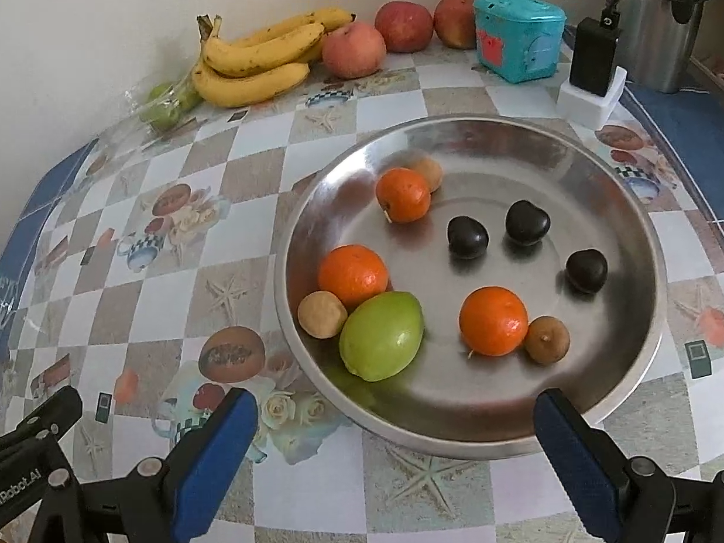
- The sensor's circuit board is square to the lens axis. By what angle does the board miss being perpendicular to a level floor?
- about 56 degrees
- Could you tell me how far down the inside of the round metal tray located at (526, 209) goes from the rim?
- about 3 centimeters
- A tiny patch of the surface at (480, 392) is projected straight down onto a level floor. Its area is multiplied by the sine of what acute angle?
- about 87 degrees
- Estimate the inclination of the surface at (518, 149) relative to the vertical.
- about 36 degrees
